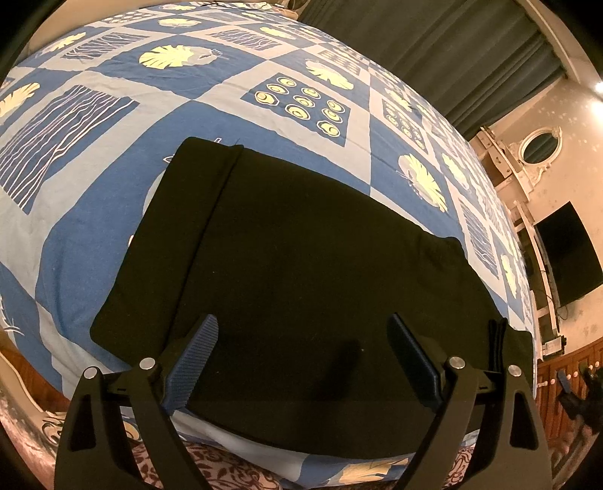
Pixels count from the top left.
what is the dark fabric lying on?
the patterned bedsheet
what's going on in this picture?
a two-fingered gripper is held over a piece of black clothing laid out on a bed with a blue patterned sheet.
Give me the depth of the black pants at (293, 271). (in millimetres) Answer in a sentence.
From the viewpoint of this photo, the black pants at (293, 271) is 136 mm away.
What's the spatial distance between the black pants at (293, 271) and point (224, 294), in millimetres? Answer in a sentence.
The estimated distance from point (224, 294) to the black pants at (293, 271) is 43 mm.
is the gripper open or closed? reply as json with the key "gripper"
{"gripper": "open"}
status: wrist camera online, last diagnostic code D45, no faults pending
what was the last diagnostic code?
D45
